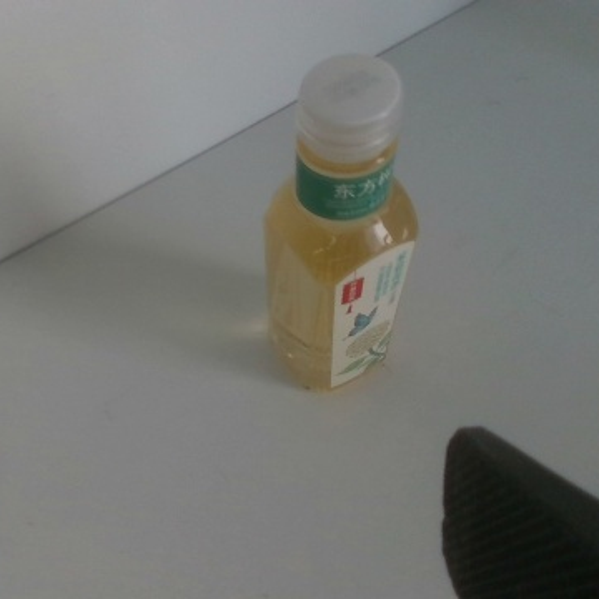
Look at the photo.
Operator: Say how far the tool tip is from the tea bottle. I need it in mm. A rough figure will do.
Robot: 223 mm
